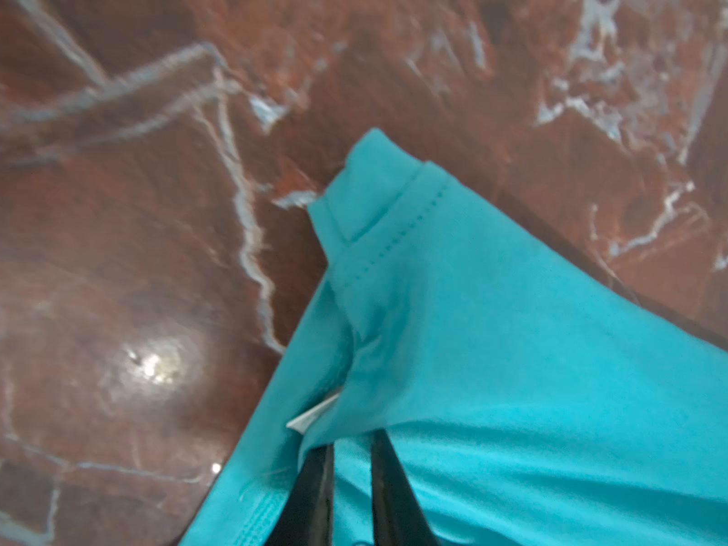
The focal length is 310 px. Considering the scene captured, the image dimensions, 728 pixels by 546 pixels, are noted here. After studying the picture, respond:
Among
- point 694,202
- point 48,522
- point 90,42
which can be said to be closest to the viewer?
point 90,42

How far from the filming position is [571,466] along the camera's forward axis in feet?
0.385

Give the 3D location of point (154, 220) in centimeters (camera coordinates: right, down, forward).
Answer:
(-5.1, -1.2, 7.2)

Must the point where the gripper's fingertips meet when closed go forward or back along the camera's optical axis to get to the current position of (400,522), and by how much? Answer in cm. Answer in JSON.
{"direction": "back", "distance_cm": 3.4}

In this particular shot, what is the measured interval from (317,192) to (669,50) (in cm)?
10.6

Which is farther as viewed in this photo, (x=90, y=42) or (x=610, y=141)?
(x=610, y=141)

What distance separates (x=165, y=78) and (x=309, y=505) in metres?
0.092

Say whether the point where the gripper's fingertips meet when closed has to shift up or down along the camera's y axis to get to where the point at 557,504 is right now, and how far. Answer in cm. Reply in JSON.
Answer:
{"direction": "down", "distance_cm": 3.2}

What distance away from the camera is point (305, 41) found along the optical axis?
7.0 cm

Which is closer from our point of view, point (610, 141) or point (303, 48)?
point (303, 48)

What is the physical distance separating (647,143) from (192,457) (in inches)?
6.39

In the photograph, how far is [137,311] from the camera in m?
0.076

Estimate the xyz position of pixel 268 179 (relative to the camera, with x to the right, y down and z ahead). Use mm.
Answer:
(-24, -22, 75)

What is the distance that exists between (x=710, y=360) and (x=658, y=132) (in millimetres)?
85

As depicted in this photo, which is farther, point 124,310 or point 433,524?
point 433,524

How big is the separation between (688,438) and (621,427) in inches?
1.29

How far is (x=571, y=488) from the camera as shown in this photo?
12.0 centimetres

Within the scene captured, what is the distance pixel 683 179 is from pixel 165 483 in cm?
18.3

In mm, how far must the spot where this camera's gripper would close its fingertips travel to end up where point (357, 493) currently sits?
19

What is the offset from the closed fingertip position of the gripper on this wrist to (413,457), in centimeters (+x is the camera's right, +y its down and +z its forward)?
(2.2, 0.7, 0.8)

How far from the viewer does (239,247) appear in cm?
7.7

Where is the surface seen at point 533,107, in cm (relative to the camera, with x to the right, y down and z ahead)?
(4.6, -4.2, 8.6)

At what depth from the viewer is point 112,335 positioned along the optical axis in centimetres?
7.6

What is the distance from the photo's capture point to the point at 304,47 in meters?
0.070

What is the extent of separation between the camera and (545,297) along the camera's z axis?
0.101 meters

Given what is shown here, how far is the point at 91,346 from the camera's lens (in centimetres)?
7.5

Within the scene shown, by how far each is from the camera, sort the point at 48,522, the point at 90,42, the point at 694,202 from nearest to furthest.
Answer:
1. the point at 90,42
2. the point at 48,522
3. the point at 694,202
